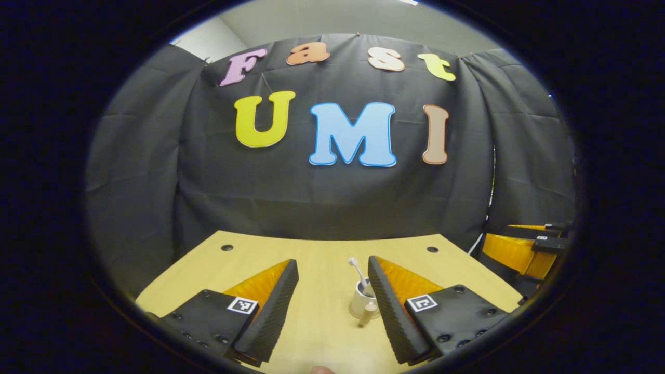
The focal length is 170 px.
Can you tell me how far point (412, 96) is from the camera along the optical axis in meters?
0.628

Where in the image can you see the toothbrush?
(354, 263)

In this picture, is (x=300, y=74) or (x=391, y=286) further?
(x=300, y=74)

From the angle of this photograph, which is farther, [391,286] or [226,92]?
[226,92]

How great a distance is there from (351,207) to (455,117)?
751 mm

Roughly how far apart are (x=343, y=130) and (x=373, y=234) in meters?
0.588

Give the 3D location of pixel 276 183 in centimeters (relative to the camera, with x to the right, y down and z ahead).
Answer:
(-25.5, -3.5, 72.7)

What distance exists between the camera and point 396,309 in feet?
0.195

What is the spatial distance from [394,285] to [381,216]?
0.732m

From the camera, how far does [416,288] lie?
7.6 cm

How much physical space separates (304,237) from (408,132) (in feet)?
2.513

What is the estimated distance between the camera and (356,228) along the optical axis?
0.793 m

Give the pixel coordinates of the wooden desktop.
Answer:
[322,269]

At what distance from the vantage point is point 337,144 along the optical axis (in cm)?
67.7

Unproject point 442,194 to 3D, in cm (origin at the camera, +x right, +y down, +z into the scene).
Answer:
(55.3, 2.1, 70.8)

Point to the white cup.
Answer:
[361,301]

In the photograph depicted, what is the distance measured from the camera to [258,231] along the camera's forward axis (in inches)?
30.54

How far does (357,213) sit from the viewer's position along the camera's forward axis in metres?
0.775

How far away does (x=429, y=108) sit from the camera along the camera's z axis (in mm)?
610
